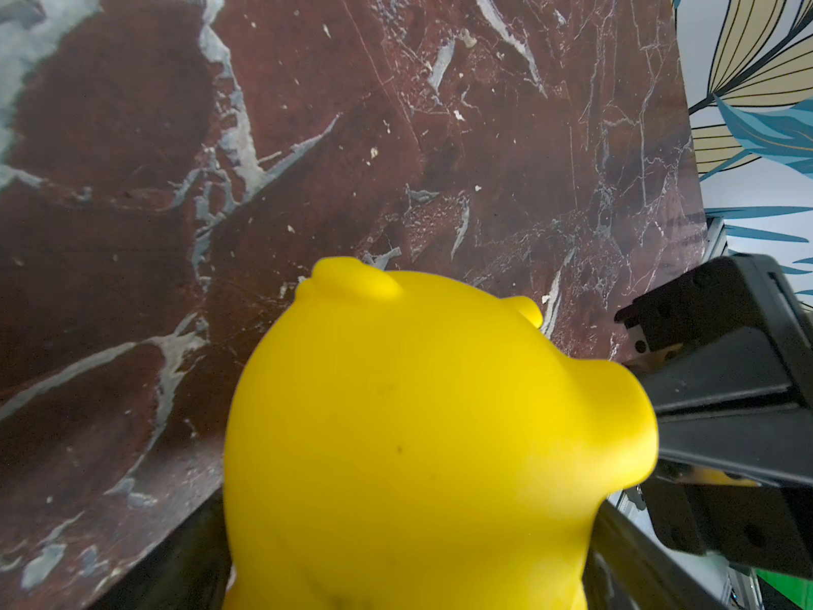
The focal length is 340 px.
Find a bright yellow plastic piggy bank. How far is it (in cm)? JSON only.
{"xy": [431, 450], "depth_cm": 6.7}
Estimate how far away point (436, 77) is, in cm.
19.0
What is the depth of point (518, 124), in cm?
23.2
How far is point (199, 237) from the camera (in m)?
0.129
